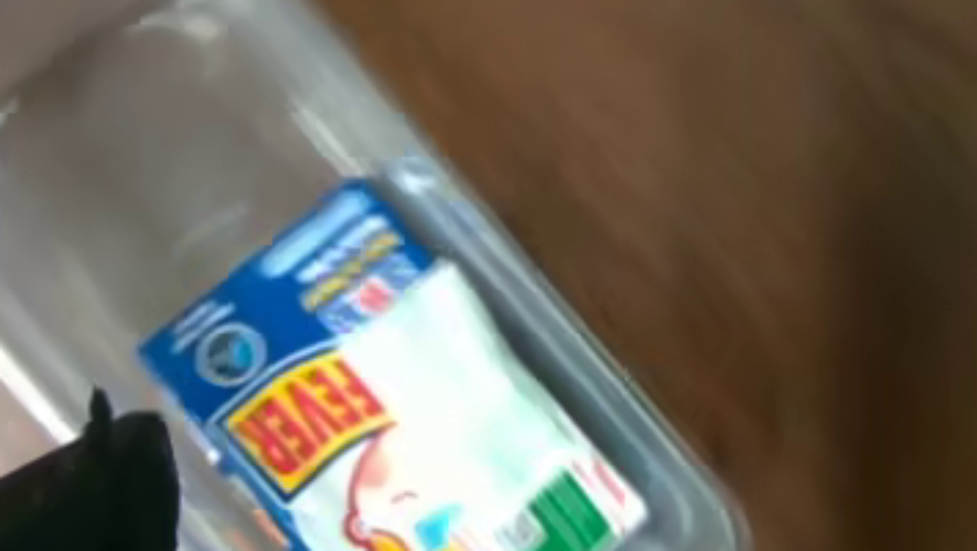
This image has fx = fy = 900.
| gripper advance to level with the container at (64, 95) | 10 inches. |
| lateral gap to the container at (64, 95) | Left: 9 inches. |
